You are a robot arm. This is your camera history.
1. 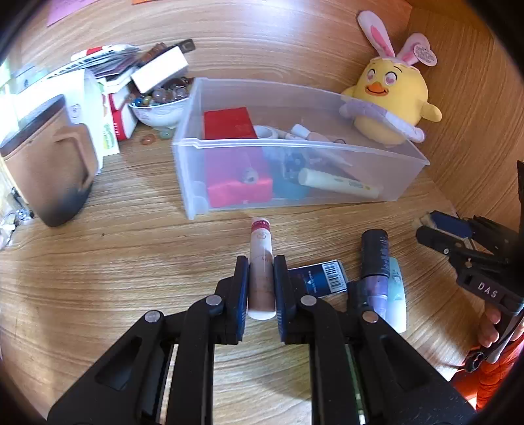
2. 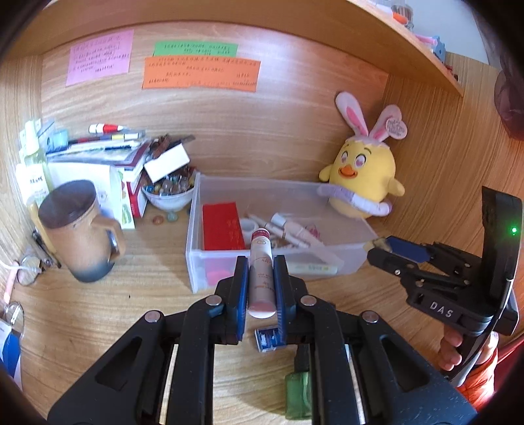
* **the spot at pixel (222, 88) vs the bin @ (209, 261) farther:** The spot at pixel (222, 88)
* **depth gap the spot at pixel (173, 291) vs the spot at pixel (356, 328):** 15.7cm
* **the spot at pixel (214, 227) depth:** 27.7cm
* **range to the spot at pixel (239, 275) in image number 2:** 9.7cm
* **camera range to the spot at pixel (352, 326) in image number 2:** 6.4cm
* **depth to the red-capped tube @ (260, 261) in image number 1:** 11.4cm
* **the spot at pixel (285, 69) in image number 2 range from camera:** 30.6cm
